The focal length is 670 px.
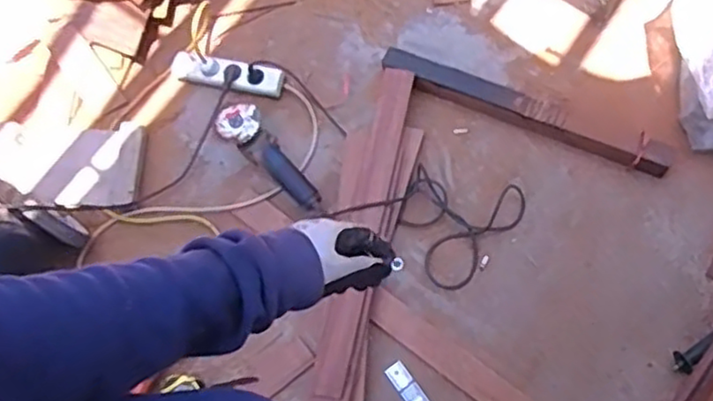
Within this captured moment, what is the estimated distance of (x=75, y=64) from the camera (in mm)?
1562

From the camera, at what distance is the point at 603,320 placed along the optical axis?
127.1 centimetres

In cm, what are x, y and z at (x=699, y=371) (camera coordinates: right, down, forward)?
(61.7, 30.8, 112.7)

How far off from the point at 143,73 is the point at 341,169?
0.52 meters

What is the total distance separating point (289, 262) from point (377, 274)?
93mm

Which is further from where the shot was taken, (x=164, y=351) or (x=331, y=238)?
(x=331, y=238)

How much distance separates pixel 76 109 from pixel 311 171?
530 mm

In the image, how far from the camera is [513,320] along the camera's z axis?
1308 millimetres

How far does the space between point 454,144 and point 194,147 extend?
552 millimetres

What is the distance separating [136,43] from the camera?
155.6cm

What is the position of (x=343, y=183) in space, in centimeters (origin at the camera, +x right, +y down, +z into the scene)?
(-2.1, -3.4, 141.1)

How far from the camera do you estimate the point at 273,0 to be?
62.96 inches

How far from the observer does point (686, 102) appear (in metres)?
1.35

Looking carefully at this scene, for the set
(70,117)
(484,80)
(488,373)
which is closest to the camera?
(488,373)

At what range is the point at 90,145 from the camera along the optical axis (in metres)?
1.52

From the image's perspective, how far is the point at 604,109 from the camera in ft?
4.55

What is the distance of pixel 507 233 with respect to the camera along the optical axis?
4.400 feet

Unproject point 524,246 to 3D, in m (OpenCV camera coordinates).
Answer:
(0.344, 0.094, 1.333)

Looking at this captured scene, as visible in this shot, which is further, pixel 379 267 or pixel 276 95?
pixel 276 95

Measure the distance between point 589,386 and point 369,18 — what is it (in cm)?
93.3

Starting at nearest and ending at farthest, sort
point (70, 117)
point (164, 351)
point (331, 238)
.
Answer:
point (164, 351)
point (331, 238)
point (70, 117)

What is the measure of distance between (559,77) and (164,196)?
0.88 metres

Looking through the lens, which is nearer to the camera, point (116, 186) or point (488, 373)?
point (488, 373)
